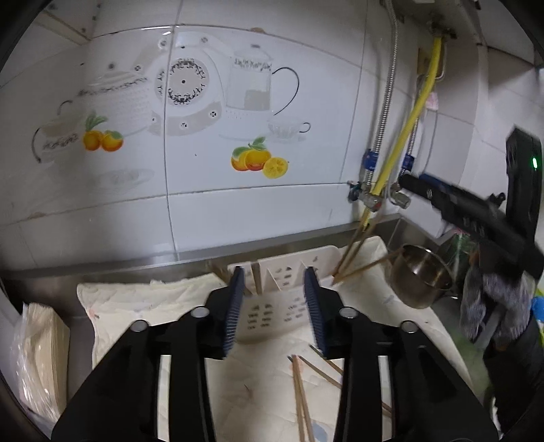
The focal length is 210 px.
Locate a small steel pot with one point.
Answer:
(419, 275)

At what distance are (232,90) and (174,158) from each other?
0.408 ft

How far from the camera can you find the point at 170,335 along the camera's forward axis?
2.47 inches

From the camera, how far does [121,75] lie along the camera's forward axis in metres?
0.163

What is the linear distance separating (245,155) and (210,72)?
0.138m

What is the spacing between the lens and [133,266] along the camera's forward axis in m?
0.287

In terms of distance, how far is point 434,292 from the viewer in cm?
35.5

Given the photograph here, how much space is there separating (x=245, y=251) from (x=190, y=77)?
11.75 inches

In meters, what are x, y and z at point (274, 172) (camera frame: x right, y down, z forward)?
(0.001, -0.079, 0.346)

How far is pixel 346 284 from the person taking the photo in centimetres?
47.4

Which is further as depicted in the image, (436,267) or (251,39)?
(436,267)

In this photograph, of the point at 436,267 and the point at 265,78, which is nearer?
the point at 265,78

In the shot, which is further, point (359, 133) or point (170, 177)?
point (359, 133)

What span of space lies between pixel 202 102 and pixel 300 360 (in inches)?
16.82

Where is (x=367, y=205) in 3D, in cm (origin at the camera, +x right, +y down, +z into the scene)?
(19.9, -2.9, 41.4)

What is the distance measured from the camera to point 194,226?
331 mm

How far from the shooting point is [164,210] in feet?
0.960

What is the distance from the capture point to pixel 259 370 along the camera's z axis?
276mm

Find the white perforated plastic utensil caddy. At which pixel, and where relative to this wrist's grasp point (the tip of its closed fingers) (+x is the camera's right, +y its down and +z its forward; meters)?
(278,305), offset (0.007, 0.088, 0.151)

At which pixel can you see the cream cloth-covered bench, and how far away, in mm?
(136,305), 286 mm
